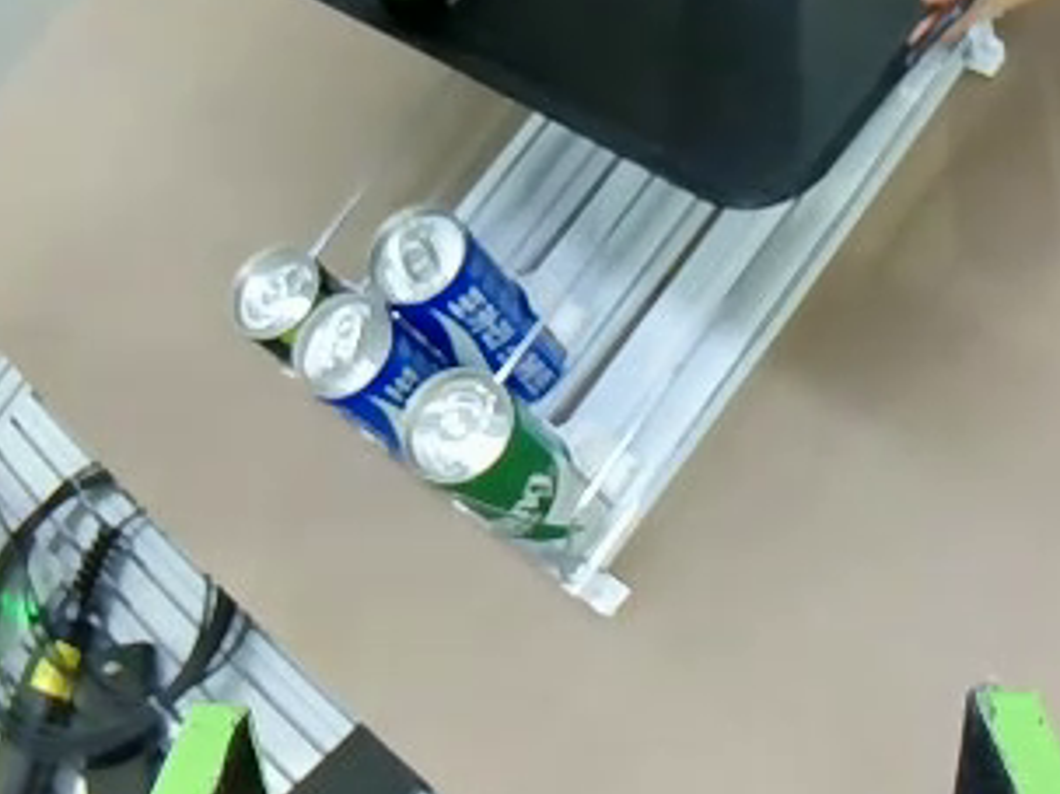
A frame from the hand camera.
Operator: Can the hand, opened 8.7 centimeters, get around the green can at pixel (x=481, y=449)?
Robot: yes
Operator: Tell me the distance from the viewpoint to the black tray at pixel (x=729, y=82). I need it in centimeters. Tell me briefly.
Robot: Close to 52.6 centimeters.
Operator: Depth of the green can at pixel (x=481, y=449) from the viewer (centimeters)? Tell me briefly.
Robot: 52.4 centimeters or so.
